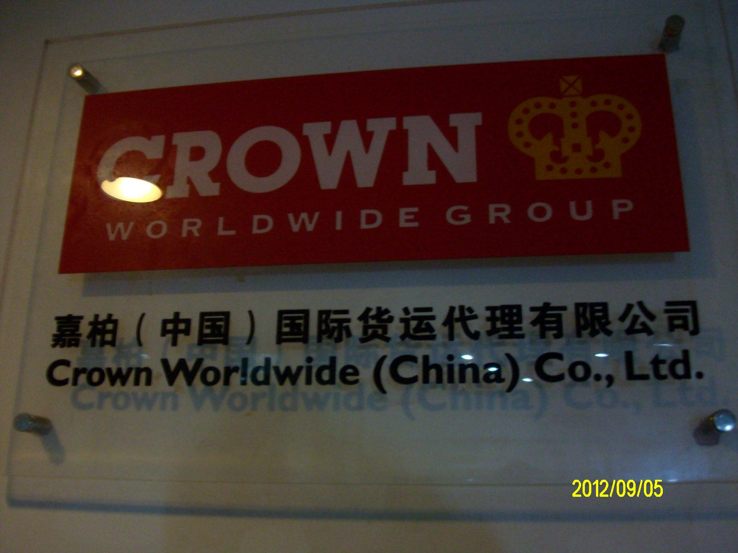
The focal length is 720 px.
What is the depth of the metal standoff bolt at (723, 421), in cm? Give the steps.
Edge pixels: (708, 420), (735, 420)
Actual size ≈ 2.8 cm
Apparent size = 735 − 708 = 27 px
Depth = focal length × actual size / apparent size = 720 × 2.8 / 27 = 74.7 cm
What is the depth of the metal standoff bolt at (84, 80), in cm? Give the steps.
Edge pixels: (70, 65), (98, 92)
Actual size ≈ 5.2 cm
Apparent size = √((98 − 70)² + (92 − 65)²) = 39 px
Depth = focal length × actual size / apparent size = 720 × 5.2 / 39 = 96.0 cm
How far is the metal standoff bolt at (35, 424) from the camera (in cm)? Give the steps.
Edge pixels: (13, 420), (52, 428)
Actual size ≈ 4.7 cm
Apparent size = √((52 − 13)² + (428 − 420)²) = 40 px
Depth = focal length × actual size / apparent size = 720 × 4.7 / 40 = 84.6 cm
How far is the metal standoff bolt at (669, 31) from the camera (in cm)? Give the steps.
Edge pixels: (676, 14), (667, 53)
Actual size ≈ 4.9 cm
Apparent size = √((676 − 667)² + (53 − 14)²) = 40 px
Depth = focal length × actual size / apparent size = 720 × 4.9 / 40 = 88.2 cm
